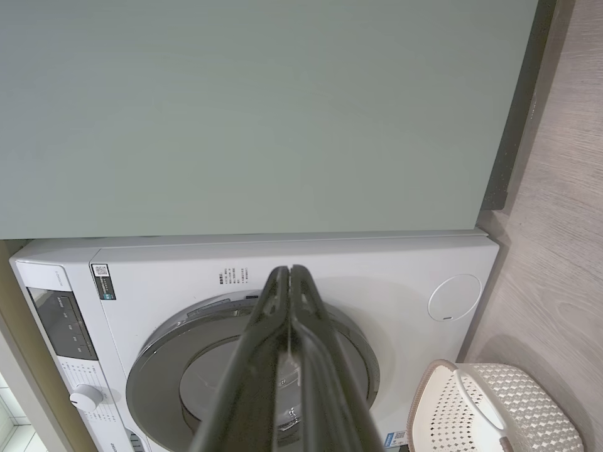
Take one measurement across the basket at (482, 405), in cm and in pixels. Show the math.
True span ≈ 26.3 cm
Endpoints: (411, 405), (557, 405)
Apparent span = 557 − 411 = 146 px
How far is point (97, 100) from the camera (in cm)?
39.0
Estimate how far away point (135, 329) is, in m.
0.541
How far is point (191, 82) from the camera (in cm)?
39.9
